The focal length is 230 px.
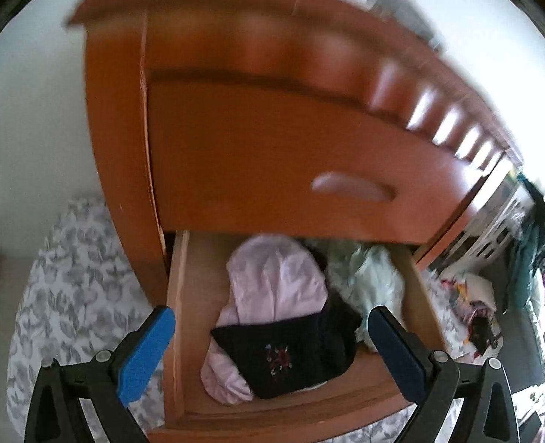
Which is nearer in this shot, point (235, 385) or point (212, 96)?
point (212, 96)

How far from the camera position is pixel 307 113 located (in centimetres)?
15.0

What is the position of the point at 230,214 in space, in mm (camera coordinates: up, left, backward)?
(6, 40, -213)

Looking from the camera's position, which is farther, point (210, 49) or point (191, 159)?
point (191, 159)

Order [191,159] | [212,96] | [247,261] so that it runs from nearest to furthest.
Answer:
[212,96] < [191,159] < [247,261]

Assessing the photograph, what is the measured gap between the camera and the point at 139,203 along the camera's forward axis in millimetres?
174

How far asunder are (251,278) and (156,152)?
0.612 feet

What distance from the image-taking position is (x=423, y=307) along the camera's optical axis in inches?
11.18

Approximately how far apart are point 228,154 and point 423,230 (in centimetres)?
27.9

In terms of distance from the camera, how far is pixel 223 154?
0.545ft

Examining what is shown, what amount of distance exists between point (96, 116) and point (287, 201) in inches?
6.99

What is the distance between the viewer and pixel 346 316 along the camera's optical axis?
0.873 feet

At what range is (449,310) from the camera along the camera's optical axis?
56.6 centimetres

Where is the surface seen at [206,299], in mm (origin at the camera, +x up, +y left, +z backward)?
(-99, 85, -272)

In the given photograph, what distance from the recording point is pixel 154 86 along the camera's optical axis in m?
0.115

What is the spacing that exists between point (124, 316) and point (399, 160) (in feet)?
1.703

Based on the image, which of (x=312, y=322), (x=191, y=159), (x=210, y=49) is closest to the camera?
(x=210, y=49)

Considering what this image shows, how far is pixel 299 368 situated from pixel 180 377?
13.3 centimetres

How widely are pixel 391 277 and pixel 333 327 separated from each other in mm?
129

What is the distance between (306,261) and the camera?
0.303 m

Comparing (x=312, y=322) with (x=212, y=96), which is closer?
(x=212, y=96)

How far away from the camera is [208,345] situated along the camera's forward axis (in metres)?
0.232

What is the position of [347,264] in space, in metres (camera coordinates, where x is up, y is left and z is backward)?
(-0.058, -0.105, -0.302)
